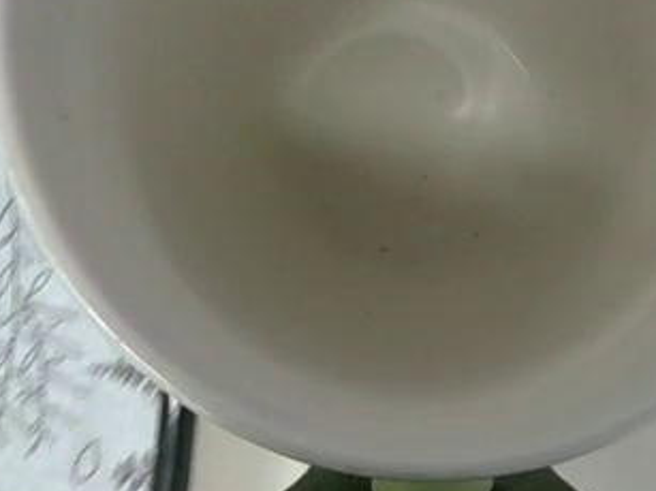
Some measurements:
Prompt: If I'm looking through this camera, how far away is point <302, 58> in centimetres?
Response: 12.5 centimeters

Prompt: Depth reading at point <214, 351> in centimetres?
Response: 9.2 centimeters

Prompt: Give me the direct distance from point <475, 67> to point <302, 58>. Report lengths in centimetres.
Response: 2.4 centimeters

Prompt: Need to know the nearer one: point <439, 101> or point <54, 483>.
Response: point <439, 101>

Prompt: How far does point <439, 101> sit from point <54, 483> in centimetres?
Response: 12.3 centimeters

